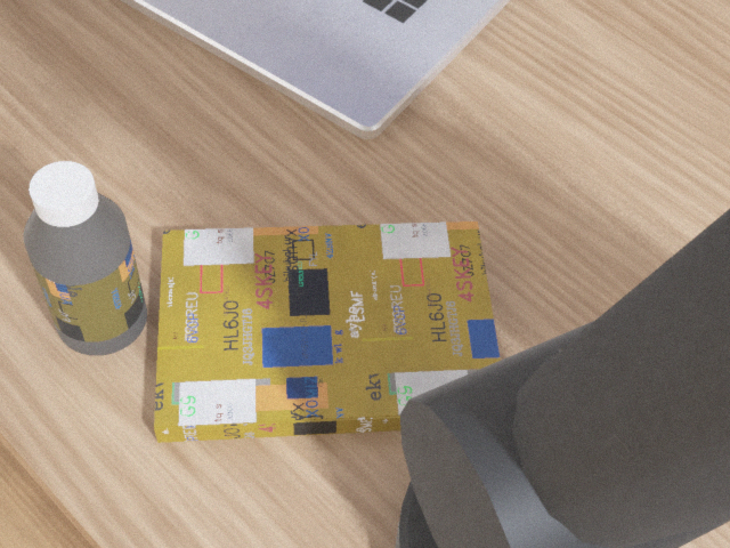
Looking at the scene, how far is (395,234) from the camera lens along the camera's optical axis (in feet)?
2.059

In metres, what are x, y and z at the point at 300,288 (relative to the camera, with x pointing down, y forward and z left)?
(0.008, 0.603, 0.037)

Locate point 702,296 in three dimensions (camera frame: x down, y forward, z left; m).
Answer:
(0.005, 0.248, -0.080)

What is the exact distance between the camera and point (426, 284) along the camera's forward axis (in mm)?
608

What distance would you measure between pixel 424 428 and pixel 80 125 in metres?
0.371

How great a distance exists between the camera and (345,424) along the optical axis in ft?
1.844

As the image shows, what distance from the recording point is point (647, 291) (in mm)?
291

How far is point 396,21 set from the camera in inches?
29.10

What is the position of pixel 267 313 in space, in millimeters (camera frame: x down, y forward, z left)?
(22, 593, 54)

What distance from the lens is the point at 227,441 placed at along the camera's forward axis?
56.6 centimetres

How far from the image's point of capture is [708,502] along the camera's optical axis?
293 mm

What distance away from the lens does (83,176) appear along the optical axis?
0.513 m

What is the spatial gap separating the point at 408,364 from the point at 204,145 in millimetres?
211

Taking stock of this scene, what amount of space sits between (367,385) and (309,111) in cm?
21.8

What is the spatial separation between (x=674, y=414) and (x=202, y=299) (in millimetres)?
368

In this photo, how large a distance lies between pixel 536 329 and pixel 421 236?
8.7cm

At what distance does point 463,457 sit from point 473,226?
263mm

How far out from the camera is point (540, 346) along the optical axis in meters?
0.442
